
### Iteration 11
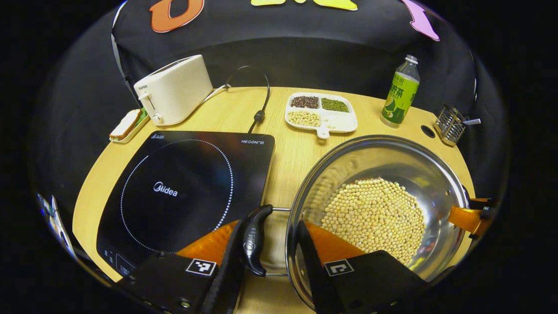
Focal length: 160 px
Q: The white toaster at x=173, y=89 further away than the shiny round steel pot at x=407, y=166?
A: yes
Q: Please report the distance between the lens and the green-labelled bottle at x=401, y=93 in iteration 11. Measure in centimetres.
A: About 22.7 centimeters.
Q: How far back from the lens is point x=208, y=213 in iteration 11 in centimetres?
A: Looks like 15.5 centimeters.

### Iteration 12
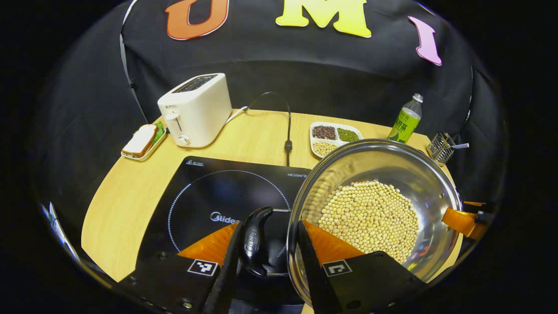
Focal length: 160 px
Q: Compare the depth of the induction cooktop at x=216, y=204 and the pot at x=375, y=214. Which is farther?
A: I think the induction cooktop.
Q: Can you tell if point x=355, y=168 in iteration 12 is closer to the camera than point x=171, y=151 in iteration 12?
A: yes
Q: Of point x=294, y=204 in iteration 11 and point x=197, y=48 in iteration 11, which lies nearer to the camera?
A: The nearer one is point x=294, y=204 in iteration 11.

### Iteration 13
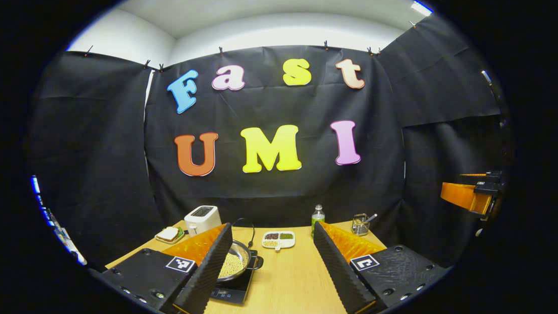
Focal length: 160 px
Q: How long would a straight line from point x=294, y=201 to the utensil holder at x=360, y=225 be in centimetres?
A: Somewhere around 41.0 centimeters.
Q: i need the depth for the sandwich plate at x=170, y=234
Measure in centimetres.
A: Depth: 57.0 centimeters.

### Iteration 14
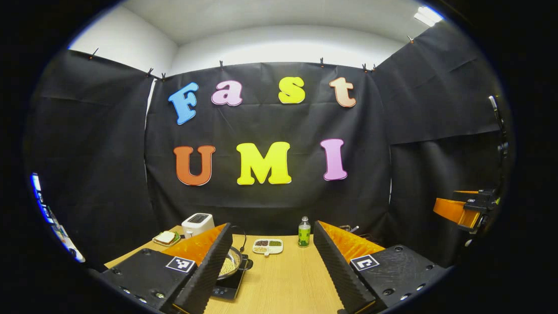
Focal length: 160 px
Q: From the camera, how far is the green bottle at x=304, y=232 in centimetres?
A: Around 67.6 centimeters.
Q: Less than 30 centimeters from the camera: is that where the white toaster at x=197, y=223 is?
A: no
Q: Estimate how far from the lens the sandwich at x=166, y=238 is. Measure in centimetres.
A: It's 59.0 centimeters away.
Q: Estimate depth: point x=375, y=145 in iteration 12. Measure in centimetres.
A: 17.9 centimeters from the camera.
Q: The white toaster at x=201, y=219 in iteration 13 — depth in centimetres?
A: Maybe 61.2 centimeters.
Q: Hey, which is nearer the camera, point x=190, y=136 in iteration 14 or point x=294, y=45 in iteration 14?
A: Looks like point x=190, y=136 in iteration 14.
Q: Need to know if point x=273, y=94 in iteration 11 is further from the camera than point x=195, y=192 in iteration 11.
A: yes
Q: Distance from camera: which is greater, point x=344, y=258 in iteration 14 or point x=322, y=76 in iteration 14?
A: Point x=322, y=76 in iteration 14 is further.
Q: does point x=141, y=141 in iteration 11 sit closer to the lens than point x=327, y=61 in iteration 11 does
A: yes
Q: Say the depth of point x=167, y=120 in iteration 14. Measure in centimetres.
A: Close to 95.7 centimeters.
